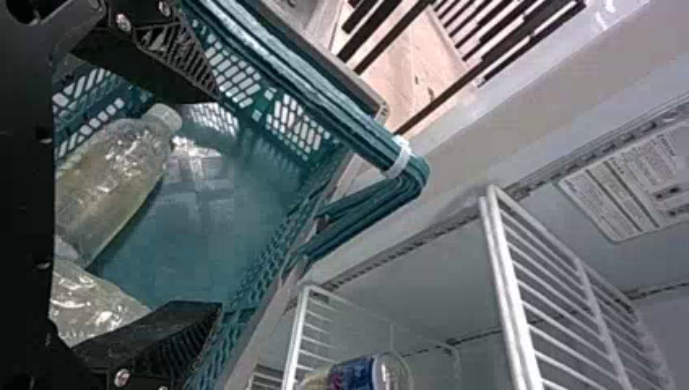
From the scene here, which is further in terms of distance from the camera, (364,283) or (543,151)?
(364,283)

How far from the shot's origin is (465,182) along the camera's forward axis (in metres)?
0.303

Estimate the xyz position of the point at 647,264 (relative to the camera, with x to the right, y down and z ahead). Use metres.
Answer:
(0.313, 0.074, 0.368)

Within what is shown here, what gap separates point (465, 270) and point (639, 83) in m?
0.242

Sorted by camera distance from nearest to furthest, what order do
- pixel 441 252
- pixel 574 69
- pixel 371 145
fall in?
pixel 371 145
pixel 574 69
pixel 441 252

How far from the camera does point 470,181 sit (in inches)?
11.87

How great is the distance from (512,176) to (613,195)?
0.304 ft

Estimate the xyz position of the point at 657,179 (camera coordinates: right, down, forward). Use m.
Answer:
(0.250, -0.011, 0.285)

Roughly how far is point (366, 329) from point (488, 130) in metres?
0.356

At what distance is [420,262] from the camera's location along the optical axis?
1.307 feet

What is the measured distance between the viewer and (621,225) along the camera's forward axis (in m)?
0.328

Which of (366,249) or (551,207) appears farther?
(366,249)

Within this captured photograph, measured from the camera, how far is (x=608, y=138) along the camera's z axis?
261mm

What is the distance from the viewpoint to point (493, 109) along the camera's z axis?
260 millimetres

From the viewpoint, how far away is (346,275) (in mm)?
435

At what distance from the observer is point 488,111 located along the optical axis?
26.2cm

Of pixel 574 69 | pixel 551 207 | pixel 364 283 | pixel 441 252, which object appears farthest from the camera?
pixel 364 283

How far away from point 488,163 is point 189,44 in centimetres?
23.0

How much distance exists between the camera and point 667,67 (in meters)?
0.220

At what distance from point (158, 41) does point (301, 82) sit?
58 mm

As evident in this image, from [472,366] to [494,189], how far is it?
1.363ft

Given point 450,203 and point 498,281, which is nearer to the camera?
point 498,281

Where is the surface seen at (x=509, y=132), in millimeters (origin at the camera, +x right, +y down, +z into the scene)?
(120, -46, 266)
